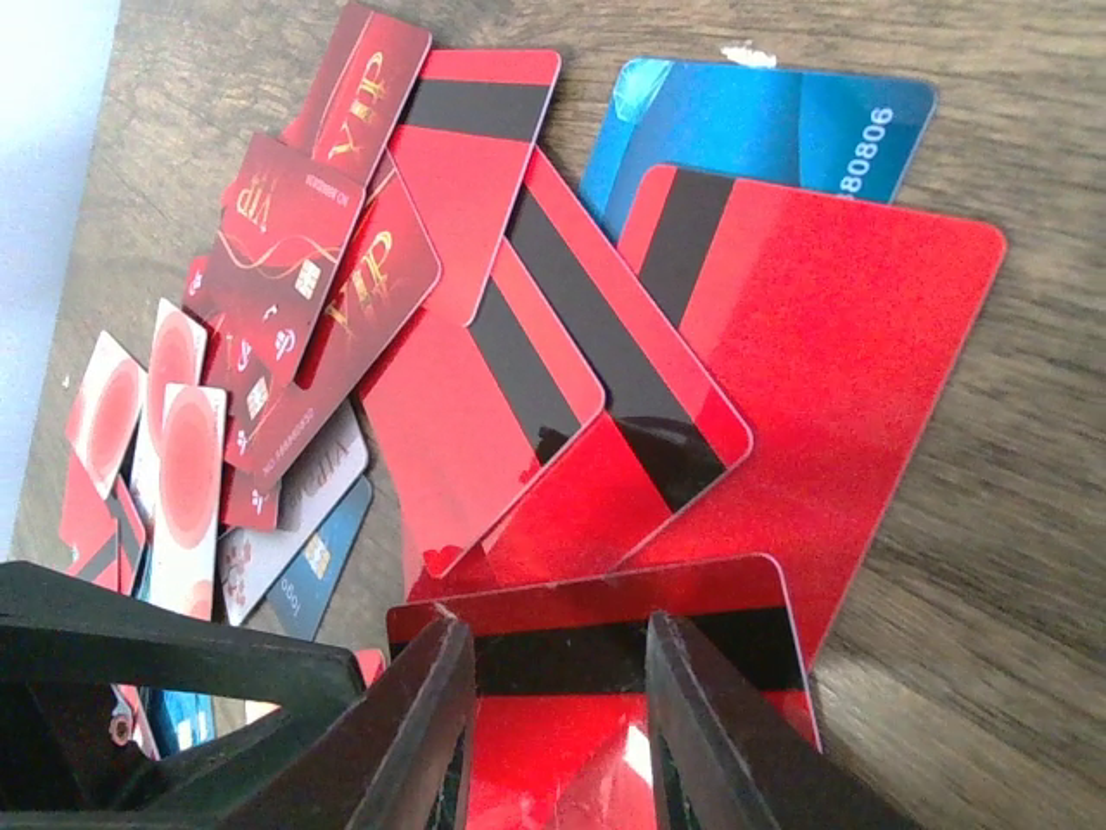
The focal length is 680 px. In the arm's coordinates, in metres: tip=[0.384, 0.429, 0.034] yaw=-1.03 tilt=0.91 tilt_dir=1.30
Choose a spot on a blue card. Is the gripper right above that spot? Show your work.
Blue card: at (816, 130)
Going straight down, the gripper lands at: (616, 647)
Offset right in the image ≈ 0.037 m
Offset up in the image ≈ 0.073 m
Image right, in the arm's axes = (cos(yaw), sin(yaw)) = (cos(-1.03), sin(-1.03)) = (0.515, -0.857)
Image up, in the arm's axes = (-sin(yaw), cos(yaw)) = (0.857, 0.515)
Move = offset right * image right + offset up * image up = 0.037 * (0.515, -0.857) + 0.073 * (0.857, 0.515) = (0.082, 0.006) m
New position = tip + move = (0.384, 0.429) + (0.082, 0.006) = (0.466, 0.435) m
Distance to move = sqrt(0.082^2 + 0.006^2) = 0.082 m
Lined up (within 0.02 m)? 0.082 >= 0.02, so no
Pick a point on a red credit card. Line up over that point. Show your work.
Red credit card: at (826, 310)
Going straight down, the gripper lands at: (616, 647)
Offset right in the image ≈ 0.035 m
Offset up in the image ≈ 0.047 m
Image right, in the arm's axes = (cos(yaw), sin(yaw)) = (cos(-1.03), sin(-1.03)) = (0.515, -0.857)
Image up, in the arm's axes = (-sin(yaw), cos(yaw)) = (0.857, 0.515)
Move = offset right * image right + offset up * image up = 0.035 * (0.515, -0.857) + 0.047 * (0.857, 0.515) = (0.058, -0.006) m
New position = tip + move = (0.384, 0.429) + (0.058, -0.006) = (0.442, 0.423) m
Distance to move = sqrt(0.058^2 + (-0.006)^2) = 0.058 m
Lined up already (within 0.02 m)? 0.058 >= 0.02, so no
